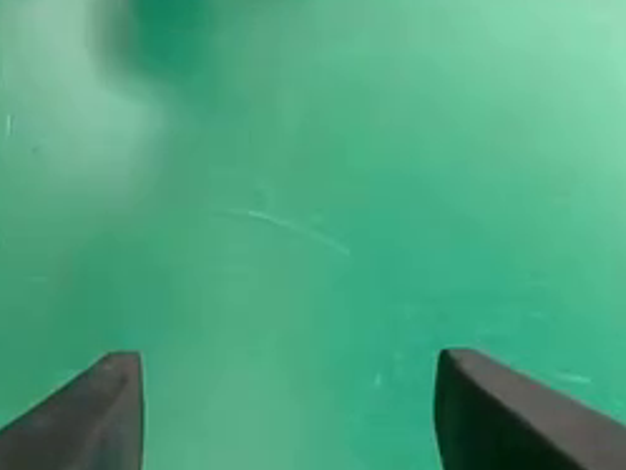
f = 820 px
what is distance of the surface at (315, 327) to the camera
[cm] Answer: 33.3 cm
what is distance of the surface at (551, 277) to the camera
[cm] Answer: 38.4 cm
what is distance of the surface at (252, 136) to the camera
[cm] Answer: 40.8 cm
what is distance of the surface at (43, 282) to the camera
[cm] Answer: 31.8 cm
